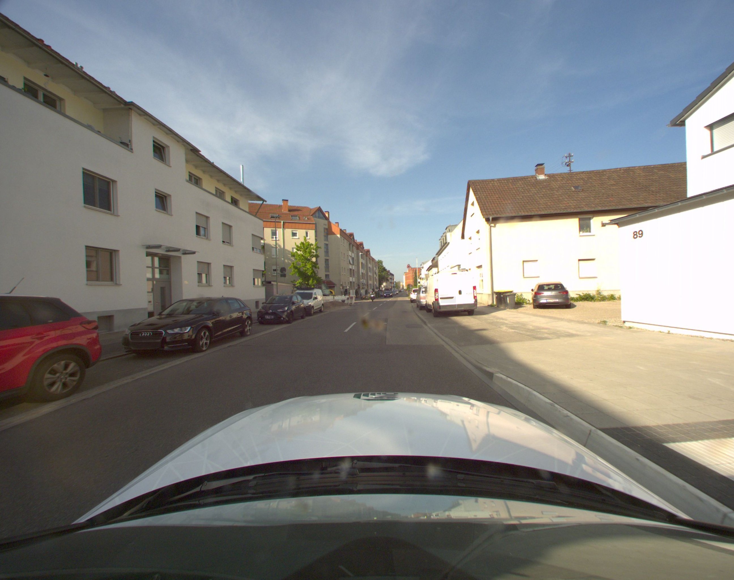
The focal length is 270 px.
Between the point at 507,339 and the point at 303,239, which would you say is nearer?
the point at 507,339

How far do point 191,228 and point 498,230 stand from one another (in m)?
19.1

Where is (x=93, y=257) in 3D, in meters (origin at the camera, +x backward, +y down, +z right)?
(-10.14, -1.14, -10.29)

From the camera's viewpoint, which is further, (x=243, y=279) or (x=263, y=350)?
(x=243, y=279)

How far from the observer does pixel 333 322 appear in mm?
13603

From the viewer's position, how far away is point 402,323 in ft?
41.0

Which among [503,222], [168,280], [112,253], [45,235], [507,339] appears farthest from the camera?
[503,222]

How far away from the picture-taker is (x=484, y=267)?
782 inches

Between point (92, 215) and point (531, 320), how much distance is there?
16.9m

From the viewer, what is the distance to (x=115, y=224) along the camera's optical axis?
10.8 metres

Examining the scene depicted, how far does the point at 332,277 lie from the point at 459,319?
4004 cm

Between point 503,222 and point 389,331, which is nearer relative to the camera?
point 389,331

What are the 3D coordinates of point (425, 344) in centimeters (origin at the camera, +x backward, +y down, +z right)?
(-764, 154, 148)

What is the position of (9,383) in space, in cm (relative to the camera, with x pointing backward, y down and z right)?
(-350, 120, -462)

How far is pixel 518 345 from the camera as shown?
6802mm

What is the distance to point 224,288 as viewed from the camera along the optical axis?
1779cm

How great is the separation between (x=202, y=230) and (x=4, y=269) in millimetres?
9040

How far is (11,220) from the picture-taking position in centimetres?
786

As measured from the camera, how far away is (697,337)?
6.00 metres

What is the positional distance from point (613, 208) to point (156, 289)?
26.7m

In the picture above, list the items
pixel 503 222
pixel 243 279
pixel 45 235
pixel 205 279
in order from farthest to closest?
pixel 243 279, pixel 503 222, pixel 205 279, pixel 45 235

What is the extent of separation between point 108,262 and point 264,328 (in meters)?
6.43

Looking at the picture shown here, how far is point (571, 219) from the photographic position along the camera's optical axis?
18340 mm
